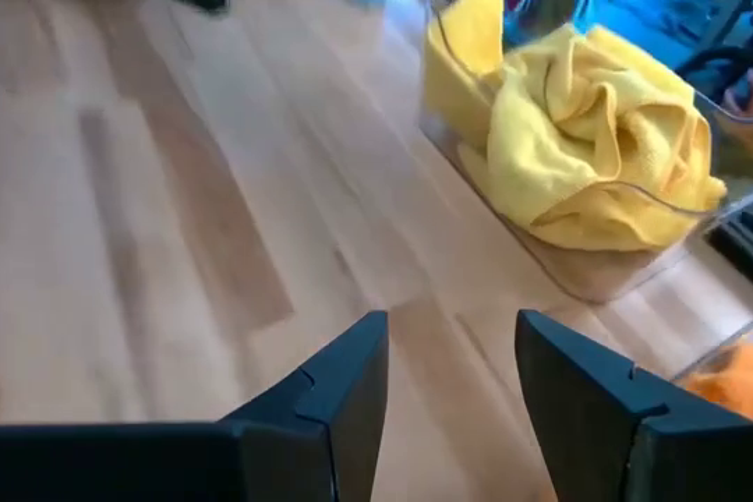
Would turning the camera right reduce the error in centring the yellow towel located at (x=591, y=123)?
yes

For someone looking through this camera's viewfinder, is the yellow towel located at (x=591, y=123) on their left or right?
right

